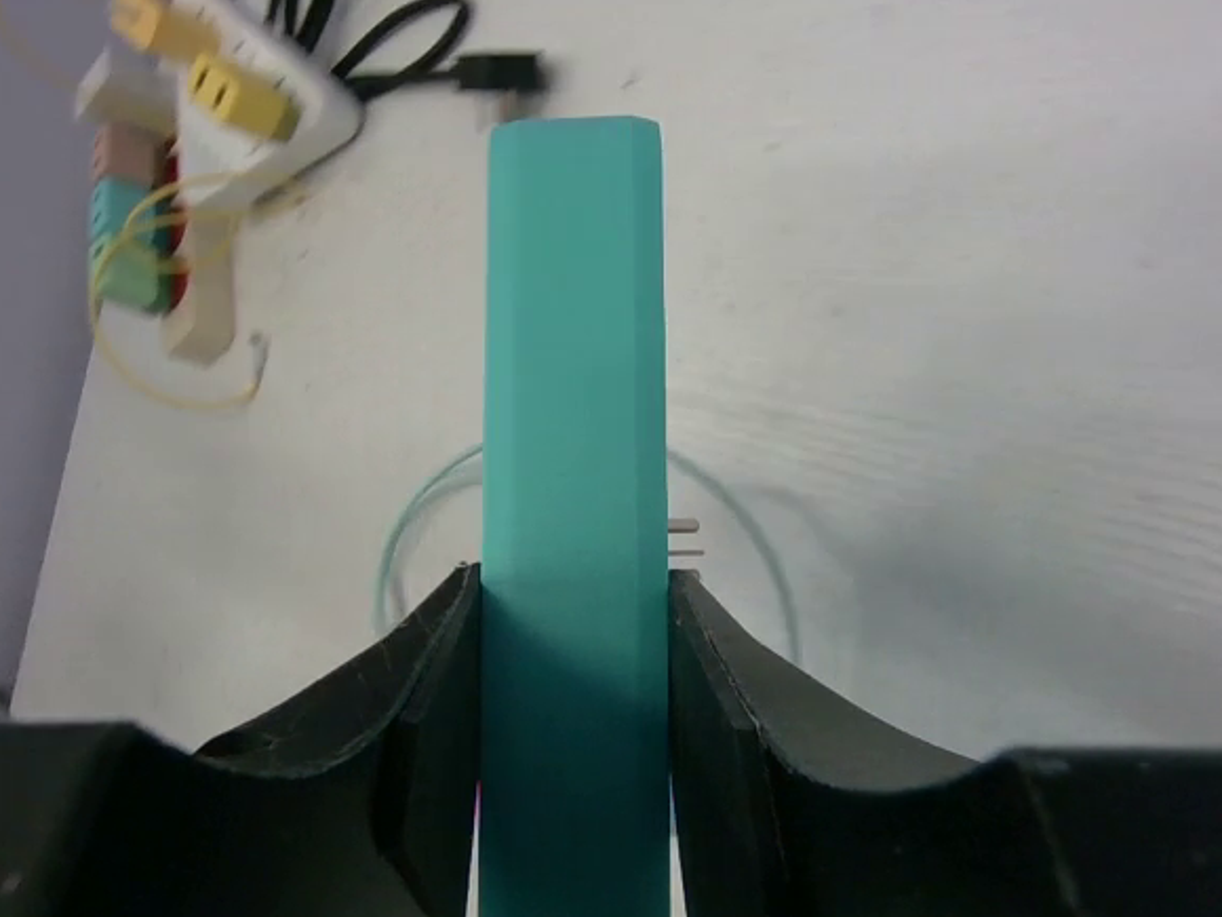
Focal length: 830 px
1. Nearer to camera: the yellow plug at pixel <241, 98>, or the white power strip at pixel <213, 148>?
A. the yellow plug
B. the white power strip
A.
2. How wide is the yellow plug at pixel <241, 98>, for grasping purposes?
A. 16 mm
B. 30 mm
B.
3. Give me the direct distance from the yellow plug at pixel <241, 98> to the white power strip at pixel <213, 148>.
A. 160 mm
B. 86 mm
B.
